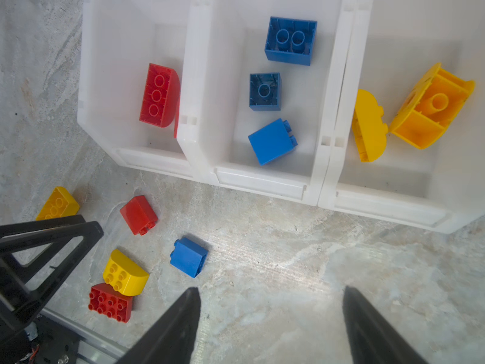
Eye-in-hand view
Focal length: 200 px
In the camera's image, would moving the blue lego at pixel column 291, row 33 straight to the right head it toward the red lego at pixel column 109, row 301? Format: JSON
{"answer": "no"}
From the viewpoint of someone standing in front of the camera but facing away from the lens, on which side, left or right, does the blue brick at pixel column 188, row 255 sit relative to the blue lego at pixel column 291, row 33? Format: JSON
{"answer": "left"}
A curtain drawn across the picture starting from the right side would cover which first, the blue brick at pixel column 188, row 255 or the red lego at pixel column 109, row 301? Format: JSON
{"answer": "the blue brick"}
